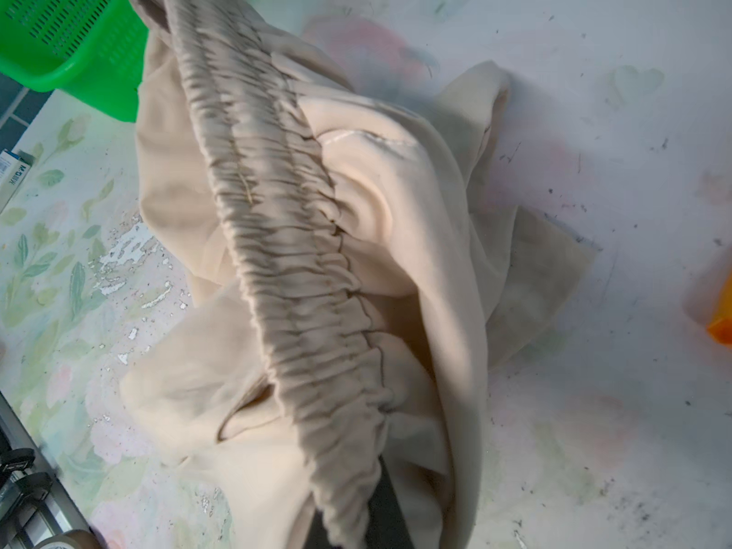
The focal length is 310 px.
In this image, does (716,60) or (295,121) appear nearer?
(295,121)

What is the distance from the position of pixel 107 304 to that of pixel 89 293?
35 millimetres

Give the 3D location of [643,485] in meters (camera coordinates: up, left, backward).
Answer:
(-0.121, -0.169, -0.194)

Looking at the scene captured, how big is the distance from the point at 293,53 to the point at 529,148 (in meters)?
0.22

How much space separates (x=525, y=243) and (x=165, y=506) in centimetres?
36.4

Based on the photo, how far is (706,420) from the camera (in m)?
0.20

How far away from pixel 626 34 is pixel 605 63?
0.104 ft

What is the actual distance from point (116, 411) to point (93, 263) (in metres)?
0.17

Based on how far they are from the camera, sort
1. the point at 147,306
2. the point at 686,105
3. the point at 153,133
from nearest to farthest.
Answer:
the point at 153,133 → the point at 686,105 → the point at 147,306

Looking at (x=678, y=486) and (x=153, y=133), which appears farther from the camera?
(x=678, y=486)

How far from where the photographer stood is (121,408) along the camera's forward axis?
0.949 ft

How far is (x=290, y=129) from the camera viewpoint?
11.2 centimetres

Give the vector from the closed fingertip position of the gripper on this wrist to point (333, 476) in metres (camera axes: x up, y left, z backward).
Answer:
(0.009, 0.002, 0.022)

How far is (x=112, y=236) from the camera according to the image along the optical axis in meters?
0.36

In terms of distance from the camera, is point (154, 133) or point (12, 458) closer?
point (154, 133)

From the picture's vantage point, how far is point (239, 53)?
0.390 ft

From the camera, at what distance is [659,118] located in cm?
25.8

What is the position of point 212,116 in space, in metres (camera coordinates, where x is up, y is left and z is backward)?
(0.049, 0.051, -0.101)

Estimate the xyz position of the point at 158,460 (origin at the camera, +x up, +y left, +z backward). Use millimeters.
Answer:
(-158, 188, -265)

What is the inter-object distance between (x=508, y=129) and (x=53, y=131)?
0.63 m

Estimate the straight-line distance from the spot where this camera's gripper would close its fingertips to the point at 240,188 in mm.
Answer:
85

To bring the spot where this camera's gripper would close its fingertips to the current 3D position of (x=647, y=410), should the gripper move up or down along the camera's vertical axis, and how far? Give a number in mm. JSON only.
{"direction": "down", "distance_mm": 28}

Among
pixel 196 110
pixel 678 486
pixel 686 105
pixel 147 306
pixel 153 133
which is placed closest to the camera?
pixel 196 110

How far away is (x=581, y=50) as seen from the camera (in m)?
0.29

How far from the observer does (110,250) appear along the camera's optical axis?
1.161 ft

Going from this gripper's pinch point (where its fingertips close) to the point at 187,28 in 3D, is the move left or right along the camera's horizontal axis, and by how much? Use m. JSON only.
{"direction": "left", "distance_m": 0.059}

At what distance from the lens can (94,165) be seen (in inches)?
15.97
